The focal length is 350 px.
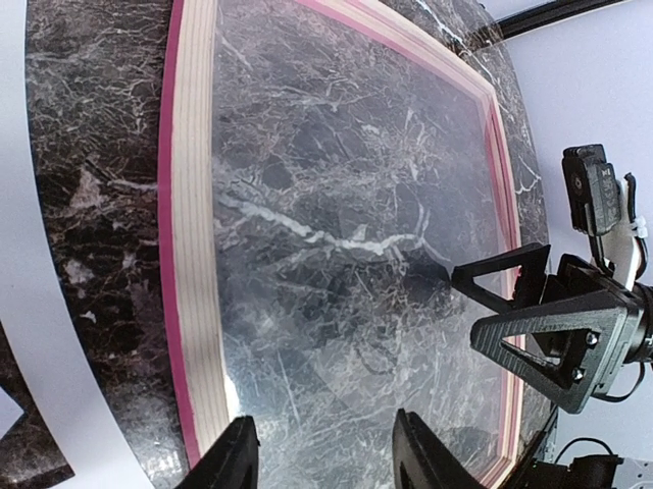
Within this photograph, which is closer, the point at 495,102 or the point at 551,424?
the point at 495,102

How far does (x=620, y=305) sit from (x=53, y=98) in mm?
264

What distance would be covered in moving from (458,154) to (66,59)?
0.949 feet

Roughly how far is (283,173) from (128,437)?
134mm

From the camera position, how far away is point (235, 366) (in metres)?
0.139

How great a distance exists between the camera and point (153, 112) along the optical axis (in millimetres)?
124

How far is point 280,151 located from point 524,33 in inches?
26.34

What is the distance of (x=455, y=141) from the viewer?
0.283 meters

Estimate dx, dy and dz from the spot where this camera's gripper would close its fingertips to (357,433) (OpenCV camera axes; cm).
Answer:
(2.0, 5.3, 8.7)

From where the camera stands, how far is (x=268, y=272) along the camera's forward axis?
0.154m

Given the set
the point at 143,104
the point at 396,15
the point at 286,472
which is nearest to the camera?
the point at 143,104

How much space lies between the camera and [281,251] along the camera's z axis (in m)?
0.159

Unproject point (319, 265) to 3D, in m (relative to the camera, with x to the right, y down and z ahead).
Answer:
(0.001, 0.010, 0.173)

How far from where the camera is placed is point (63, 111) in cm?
10.0

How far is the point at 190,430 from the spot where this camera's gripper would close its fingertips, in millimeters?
59

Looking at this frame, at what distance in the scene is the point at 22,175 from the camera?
90 mm

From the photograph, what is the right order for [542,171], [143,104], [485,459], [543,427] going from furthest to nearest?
[542,171]
[543,427]
[485,459]
[143,104]

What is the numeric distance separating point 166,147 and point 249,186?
43 mm

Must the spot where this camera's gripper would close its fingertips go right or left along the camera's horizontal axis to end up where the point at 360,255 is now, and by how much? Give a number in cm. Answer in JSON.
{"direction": "right", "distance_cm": 2.1}

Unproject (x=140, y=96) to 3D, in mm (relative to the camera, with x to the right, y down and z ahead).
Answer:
(-72, -61, 121)

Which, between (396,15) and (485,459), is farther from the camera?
(485,459)

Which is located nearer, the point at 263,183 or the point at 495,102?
the point at 263,183

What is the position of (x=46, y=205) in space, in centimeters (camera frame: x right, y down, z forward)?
(-9.5, -1.4, 9.6)

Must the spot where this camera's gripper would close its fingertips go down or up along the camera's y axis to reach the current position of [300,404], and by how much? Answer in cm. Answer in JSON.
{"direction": "down", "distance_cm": 2.3}

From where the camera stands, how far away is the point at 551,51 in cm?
48.8

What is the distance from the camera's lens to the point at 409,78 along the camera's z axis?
0.247 m

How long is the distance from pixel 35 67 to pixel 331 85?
0.507 feet
